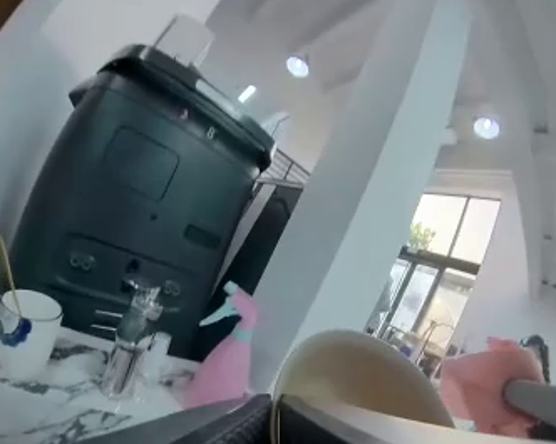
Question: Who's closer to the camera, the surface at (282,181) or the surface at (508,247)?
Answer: the surface at (282,181)

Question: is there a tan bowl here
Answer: yes

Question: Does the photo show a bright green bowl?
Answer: no

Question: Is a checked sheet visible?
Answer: no

